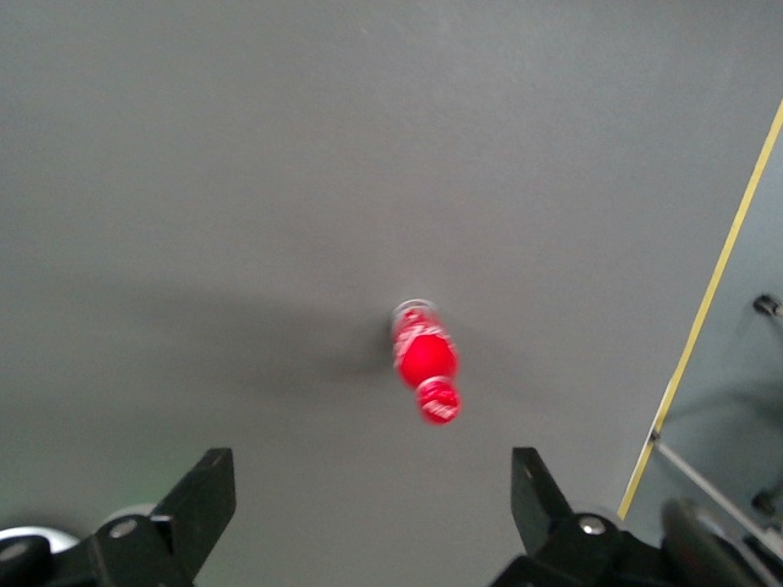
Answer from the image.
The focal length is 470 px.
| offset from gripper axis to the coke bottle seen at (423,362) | right by 1.2 in; down by 1.0 in |
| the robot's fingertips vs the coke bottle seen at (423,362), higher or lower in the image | lower |
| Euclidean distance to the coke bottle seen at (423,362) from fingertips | 8.3 in |
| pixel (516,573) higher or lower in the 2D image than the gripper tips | lower |
